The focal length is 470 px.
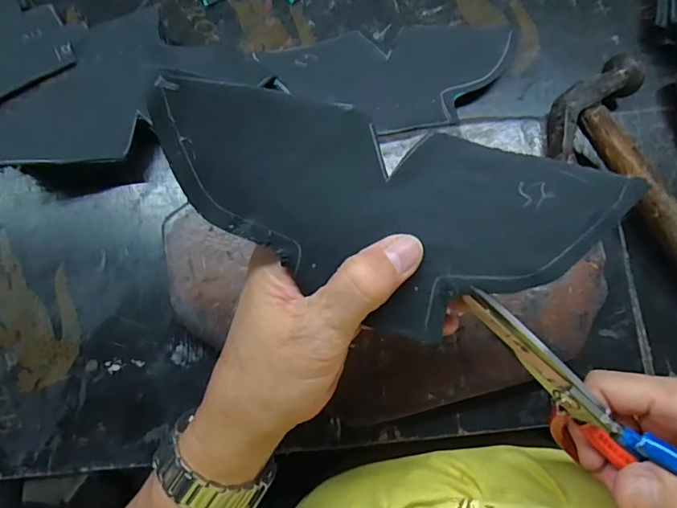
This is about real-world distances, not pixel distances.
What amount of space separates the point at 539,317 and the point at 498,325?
101mm

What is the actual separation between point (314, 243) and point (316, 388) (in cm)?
5.9

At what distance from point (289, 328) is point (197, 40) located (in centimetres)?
26.1

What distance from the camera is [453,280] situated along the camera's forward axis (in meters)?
0.195

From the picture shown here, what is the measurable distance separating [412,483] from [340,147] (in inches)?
8.41

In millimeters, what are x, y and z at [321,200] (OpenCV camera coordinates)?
(-7, -22, 193)

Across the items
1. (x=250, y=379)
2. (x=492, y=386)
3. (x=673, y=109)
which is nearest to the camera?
(x=250, y=379)

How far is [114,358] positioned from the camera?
297mm

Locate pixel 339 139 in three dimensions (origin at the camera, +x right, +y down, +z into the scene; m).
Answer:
(0.000, -0.047, 0.192)

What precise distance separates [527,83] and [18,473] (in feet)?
1.399

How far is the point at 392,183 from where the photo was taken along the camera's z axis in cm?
19.6

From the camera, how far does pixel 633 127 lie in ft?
1.126

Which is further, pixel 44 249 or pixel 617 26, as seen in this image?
pixel 617 26

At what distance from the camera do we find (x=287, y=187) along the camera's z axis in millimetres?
189

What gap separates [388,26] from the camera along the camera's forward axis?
0.354 meters

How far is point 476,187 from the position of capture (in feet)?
0.645

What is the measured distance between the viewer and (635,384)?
230 mm

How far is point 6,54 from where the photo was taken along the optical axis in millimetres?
335

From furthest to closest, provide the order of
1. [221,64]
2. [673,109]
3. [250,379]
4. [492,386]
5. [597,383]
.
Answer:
[673,109] > [221,64] > [492,386] > [597,383] > [250,379]

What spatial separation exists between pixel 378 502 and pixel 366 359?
0.090m

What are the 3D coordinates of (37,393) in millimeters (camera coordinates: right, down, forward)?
(-188, 87, 293)

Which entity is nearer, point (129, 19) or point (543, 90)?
point (129, 19)

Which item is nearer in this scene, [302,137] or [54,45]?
[302,137]
